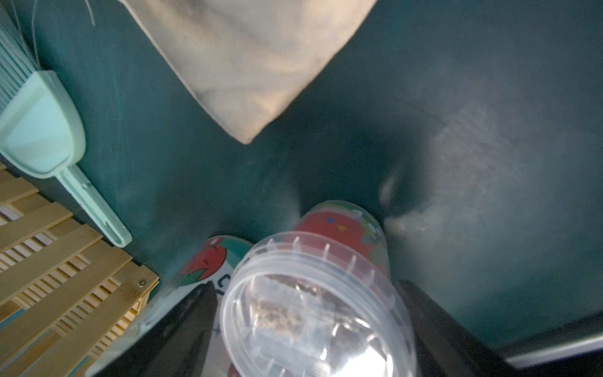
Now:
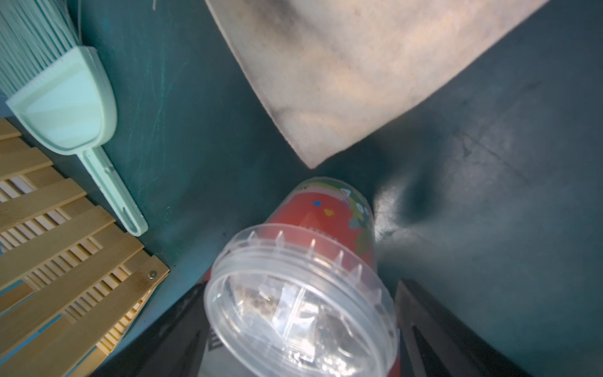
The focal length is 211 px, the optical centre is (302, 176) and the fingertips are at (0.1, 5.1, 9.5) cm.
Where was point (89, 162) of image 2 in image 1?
[68, 182]
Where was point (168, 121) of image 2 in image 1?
[129, 129]
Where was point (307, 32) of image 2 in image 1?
[216, 17]
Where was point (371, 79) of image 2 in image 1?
[279, 50]
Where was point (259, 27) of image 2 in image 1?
[178, 22]
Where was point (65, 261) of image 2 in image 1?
[54, 278]
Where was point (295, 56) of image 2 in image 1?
[212, 41]
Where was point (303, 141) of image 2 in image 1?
[228, 117]
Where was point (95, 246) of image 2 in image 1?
[83, 262]
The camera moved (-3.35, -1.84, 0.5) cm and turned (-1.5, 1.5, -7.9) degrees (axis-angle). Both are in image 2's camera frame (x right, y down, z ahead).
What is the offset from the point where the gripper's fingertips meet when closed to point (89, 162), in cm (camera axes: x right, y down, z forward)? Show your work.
Same point in image 1: (68, 182)
Lens distortion: small
With the camera's turn undone = (68, 182) rotated by (1.5, -1.5, 7.9) degrees = (57, 143)
Shift in x = 57 - 89 = -32 px
Pixels from centre = 57 - 302 = -245 px
Depth = (focal length * move right - pixels from centre * move ahead) / shift = (211 * (-3.35) - (-245) * 0.5) / (-32) = (-706.85 - (-122.5)) / (-32) = -584.35 / (-32) = 18.3 cm
Right of the camera = (x - centre x) * depth / focal length = (89 - 302) * 18.3 / 211 = -18.5 cm
Down from the camera = (y - centre y) * depth / focal length = (162 - 176) * 18.3 / 211 = -1.2 cm
Offset = (right, down, depth) - fingertips = (-18.5, -1.2, 18.3) - (0.1, 5.1, 9.5) = (-18.6, -6.3, 8.8) cm
Between the fingers? no
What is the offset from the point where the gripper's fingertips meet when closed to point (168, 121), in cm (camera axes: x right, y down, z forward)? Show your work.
Same point in image 1: (129, 129)
Lens distortion: small
With the camera's turn undone = (129, 129) rotated by (1.5, -1.5, 7.9) degrees = (127, 98)
Shift in x = 127 - 168 = -41 px
Pixels from centre = 127 - 302 = -175 px
Depth = (focal length * move right - pixels from centre * move ahead) / shift = (211 * (-3.35) - (-175) * 0.5) / (-41) = (-706.85 - (-87.5)) / (-41) = -619.35 / (-41) = 15.1 cm
Right of the camera ~ -9.6 cm
Down from the camera ~ -3.6 cm
Offset = (right, down, depth) - fingertips = (-9.6, -3.6, 15.1) - (0.1, 5.1, 9.5) = (-9.7, -8.7, 5.6) cm
Between the fingers? no
